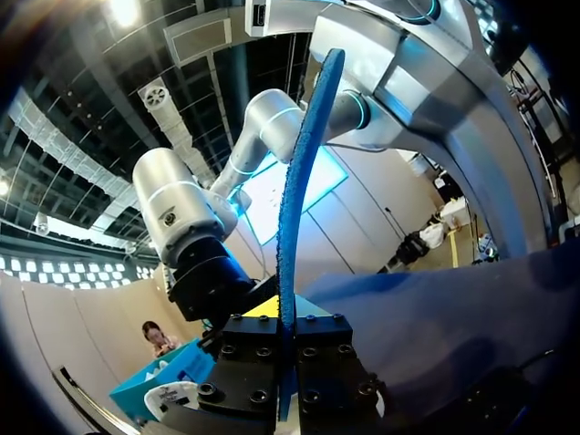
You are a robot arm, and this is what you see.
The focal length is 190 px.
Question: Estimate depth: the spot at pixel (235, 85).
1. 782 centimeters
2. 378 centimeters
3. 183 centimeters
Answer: 2

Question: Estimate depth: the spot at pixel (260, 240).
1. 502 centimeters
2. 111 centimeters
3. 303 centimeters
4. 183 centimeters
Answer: 4

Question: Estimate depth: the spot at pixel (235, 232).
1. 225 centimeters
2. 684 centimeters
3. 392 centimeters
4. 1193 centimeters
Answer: 1

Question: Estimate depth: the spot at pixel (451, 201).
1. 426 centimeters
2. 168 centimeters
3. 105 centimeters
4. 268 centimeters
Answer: 2

